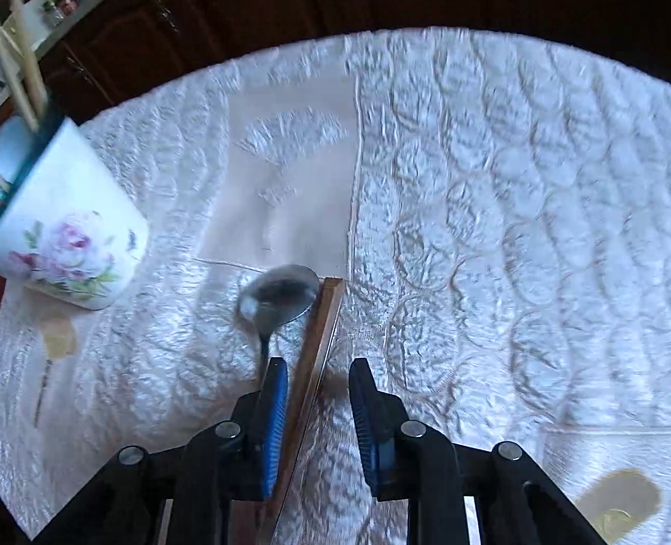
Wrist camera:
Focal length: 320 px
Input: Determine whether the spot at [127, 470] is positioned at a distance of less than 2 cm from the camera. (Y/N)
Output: N
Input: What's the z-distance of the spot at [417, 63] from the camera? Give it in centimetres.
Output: Estimated at 16.3 cm.
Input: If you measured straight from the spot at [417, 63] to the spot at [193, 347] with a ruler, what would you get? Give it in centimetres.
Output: Straight line: 21.0 cm.
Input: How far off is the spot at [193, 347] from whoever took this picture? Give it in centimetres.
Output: The depth is 15.0 cm.
